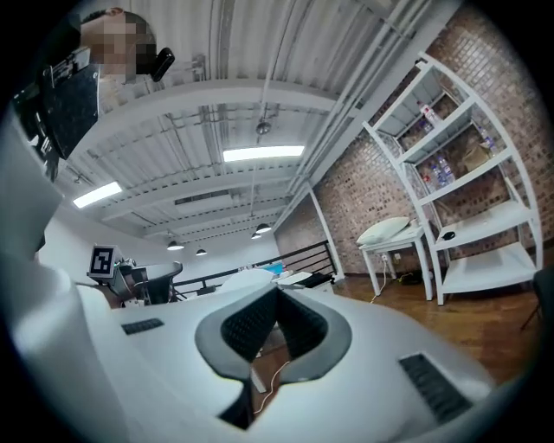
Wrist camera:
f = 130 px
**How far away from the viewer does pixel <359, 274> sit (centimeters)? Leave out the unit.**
240.1

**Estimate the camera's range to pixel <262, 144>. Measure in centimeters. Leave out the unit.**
224.4

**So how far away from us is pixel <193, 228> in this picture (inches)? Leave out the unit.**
186.6

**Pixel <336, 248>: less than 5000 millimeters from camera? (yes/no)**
Yes.

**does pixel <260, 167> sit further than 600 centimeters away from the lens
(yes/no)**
No.

